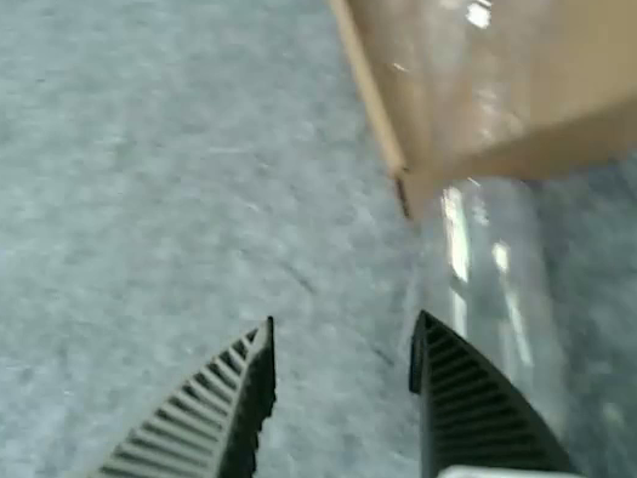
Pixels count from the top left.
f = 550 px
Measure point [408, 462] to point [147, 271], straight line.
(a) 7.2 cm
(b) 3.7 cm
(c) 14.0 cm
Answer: (c)
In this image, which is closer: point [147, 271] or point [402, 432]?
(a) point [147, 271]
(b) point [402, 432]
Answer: (b)
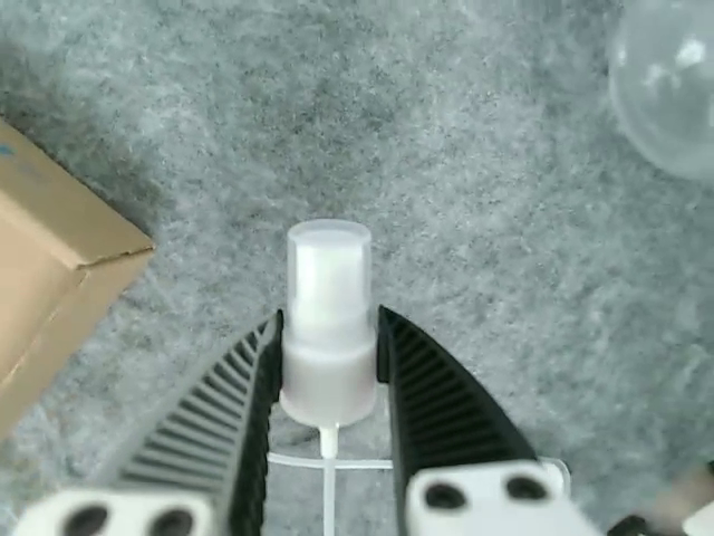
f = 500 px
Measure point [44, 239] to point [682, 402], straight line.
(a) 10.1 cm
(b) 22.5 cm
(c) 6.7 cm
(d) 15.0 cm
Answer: (b)
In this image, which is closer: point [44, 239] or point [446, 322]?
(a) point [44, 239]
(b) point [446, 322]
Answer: (a)
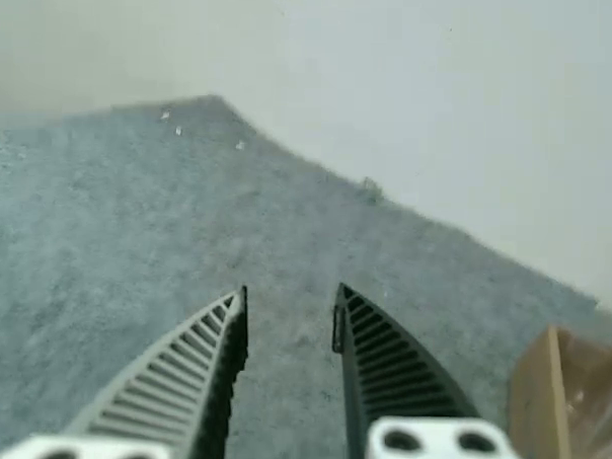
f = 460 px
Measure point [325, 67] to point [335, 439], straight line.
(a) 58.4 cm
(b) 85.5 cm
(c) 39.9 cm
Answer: (c)
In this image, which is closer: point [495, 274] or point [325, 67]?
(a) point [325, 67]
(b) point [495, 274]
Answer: (b)
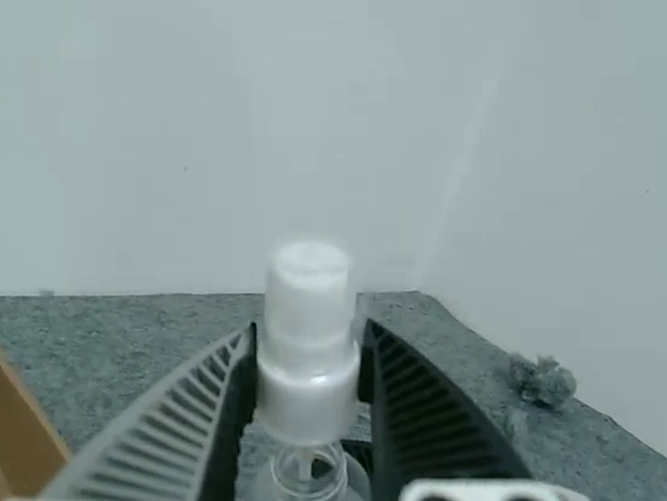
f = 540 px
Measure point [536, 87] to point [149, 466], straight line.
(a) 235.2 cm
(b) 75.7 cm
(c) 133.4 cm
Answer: (b)
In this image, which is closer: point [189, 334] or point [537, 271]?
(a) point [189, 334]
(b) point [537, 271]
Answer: (a)
